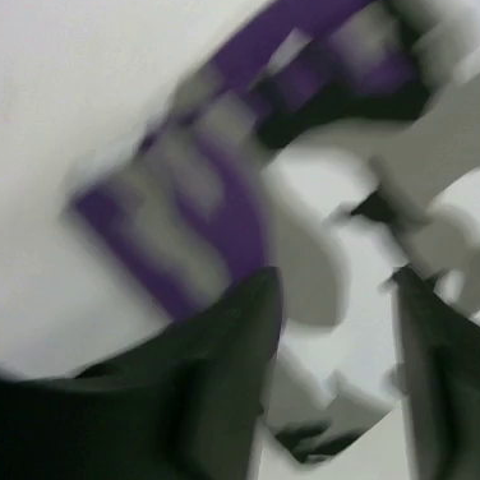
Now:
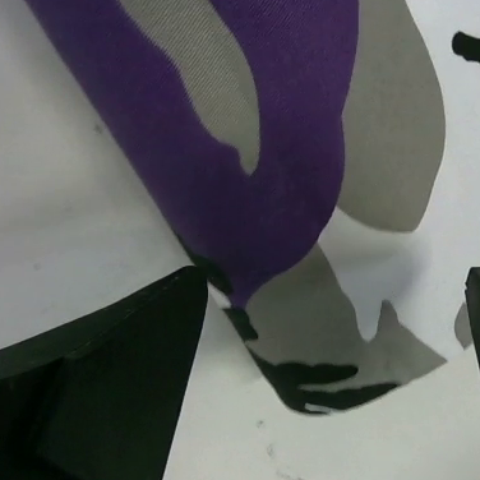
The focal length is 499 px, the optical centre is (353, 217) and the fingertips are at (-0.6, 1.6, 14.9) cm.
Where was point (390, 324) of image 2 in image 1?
[344, 387]
